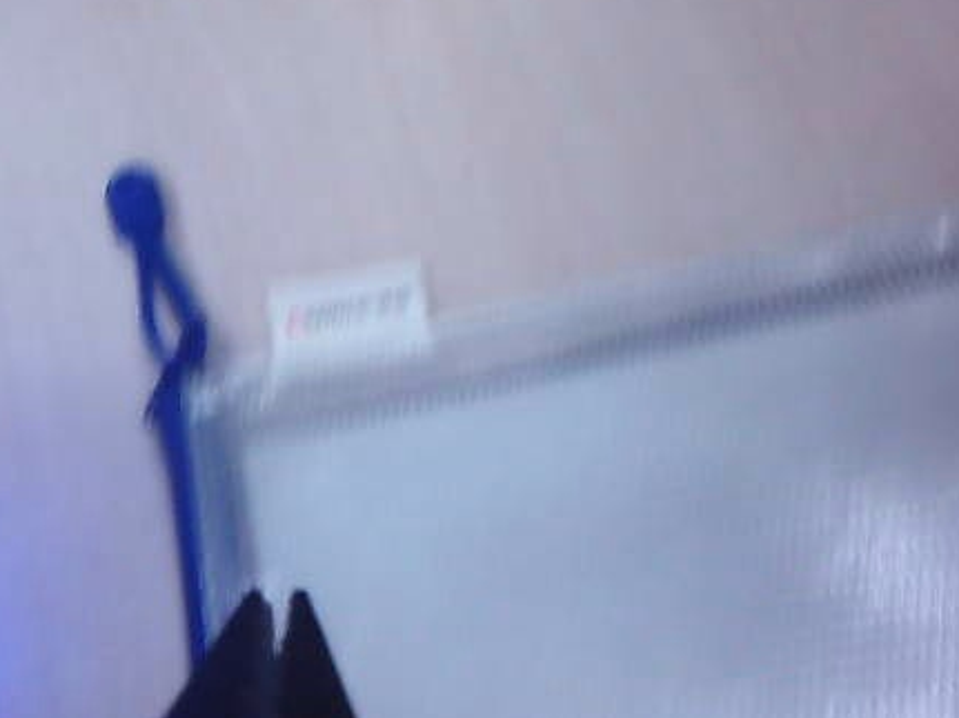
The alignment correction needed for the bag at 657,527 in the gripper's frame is 7.3 centimeters to the right and 10.8 centimeters down.
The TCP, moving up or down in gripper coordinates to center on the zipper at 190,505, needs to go 11.8 centimeters down.
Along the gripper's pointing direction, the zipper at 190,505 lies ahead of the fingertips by 11.9 centimeters.
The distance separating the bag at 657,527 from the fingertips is 16.8 centimeters.
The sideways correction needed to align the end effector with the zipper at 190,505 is 4.2 centimeters to the left.
